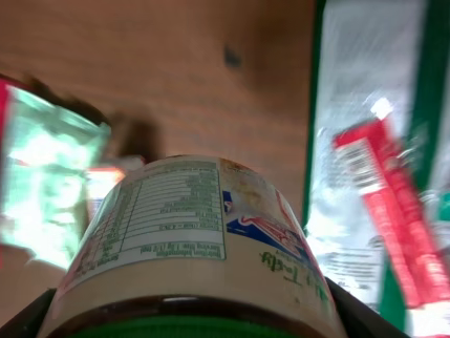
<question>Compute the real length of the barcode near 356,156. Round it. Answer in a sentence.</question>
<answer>The estimate for the length of the barcode near 356,156 is 3 cm.</answer>
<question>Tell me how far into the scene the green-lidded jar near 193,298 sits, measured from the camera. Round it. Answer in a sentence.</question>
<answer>The camera sees the green-lidded jar near 193,298 at a depth of 6 cm.</answer>
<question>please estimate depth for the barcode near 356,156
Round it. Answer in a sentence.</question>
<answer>The z-distance from the camera to the barcode near 356,156 is 21 cm.</answer>
